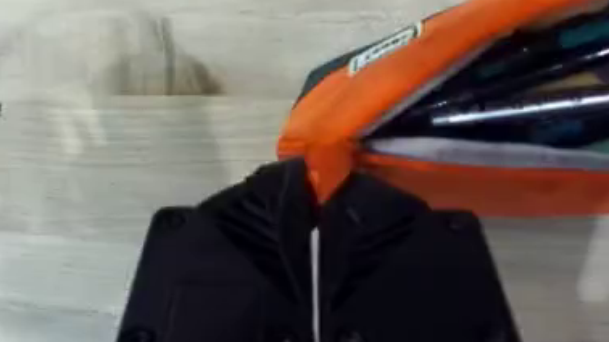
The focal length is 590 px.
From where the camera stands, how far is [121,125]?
0.36 metres

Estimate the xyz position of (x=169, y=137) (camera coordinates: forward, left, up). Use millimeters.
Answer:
(351, 80, 20)

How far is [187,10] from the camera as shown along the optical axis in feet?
1.11

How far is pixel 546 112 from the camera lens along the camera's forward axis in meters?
0.24

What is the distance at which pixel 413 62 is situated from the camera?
0.21m

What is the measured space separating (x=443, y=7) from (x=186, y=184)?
0.18m

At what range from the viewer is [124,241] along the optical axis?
0.37 metres

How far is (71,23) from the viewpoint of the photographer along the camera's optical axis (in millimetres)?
363

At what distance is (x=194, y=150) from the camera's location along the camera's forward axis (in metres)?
0.35

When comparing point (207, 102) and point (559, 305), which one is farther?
point (207, 102)

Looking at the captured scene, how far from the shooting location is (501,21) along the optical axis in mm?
209

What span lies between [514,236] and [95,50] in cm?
26.4

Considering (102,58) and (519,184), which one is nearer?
(519,184)

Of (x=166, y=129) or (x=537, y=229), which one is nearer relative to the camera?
(x=537, y=229)

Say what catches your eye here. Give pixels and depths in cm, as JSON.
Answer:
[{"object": "silver pen", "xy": [580, 104], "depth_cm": 24.0}]

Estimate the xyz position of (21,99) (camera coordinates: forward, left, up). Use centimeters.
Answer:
(38.1, 18.3, 4.7)

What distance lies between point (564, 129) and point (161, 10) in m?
0.23

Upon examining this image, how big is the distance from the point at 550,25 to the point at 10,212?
0.34m
